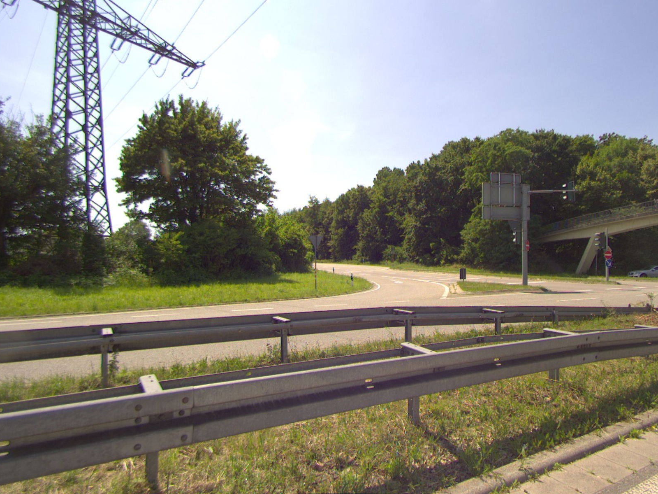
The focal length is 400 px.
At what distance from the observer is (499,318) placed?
7598 mm

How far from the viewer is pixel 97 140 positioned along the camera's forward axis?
90.9 ft

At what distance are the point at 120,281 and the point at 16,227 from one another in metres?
8.19

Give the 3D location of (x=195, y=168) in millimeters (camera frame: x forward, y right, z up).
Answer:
(24878, -8056, 4532)

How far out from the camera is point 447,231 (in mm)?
64929

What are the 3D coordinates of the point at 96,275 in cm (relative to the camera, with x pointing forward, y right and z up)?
(1932, -1077, -128)

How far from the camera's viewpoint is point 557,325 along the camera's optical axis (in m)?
7.56

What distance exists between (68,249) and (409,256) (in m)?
61.1

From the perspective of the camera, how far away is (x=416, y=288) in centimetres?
2261

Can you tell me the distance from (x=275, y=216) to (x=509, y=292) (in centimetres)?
2503

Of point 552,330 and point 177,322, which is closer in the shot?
point 552,330

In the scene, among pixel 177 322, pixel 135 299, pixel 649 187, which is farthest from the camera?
pixel 649 187

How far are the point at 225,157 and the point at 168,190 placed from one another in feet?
13.5

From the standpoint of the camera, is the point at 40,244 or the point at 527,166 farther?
the point at 527,166

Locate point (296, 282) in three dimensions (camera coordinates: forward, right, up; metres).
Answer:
(22.19, -1.74, -1.87)

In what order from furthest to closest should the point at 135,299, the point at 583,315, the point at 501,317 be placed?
the point at 135,299, the point at 583,315, the point at 501,317

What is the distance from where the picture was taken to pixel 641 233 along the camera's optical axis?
45041 millimetres

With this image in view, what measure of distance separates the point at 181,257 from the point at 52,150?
28.6 ft

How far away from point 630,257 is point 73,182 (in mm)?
53931

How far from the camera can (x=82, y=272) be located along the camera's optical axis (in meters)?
20.5

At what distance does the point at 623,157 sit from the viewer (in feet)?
172

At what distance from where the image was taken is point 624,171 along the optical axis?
51.4 m

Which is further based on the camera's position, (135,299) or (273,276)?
(273,276)
